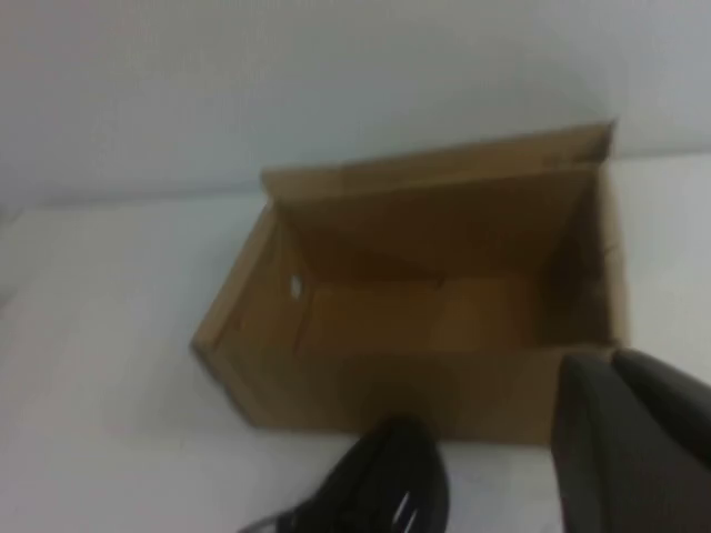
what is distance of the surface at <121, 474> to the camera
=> I'd say 623 mm.
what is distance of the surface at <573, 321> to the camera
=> I'd say 543 mm.
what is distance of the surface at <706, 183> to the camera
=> I'd say 678 mm.
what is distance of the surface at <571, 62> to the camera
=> I'd say 705 mm.
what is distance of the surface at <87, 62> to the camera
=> I'd say 868 mm.
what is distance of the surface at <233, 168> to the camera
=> I'd say 939 mm.
